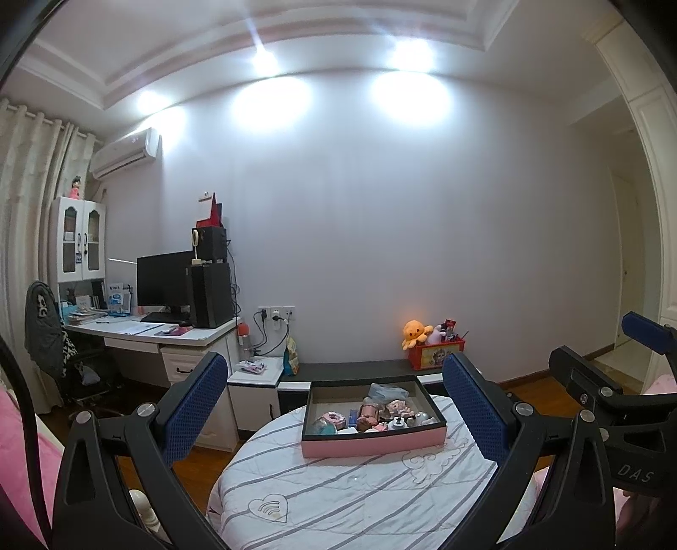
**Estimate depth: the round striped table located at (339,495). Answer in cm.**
29.9 cm.

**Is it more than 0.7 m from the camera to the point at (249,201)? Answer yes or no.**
Yes.

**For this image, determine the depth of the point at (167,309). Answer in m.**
1.541 m.

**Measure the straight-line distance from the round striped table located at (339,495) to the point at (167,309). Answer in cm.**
169.7 cm.

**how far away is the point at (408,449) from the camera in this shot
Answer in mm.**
398 mm.

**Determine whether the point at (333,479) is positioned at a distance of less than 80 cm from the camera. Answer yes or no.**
Yes.

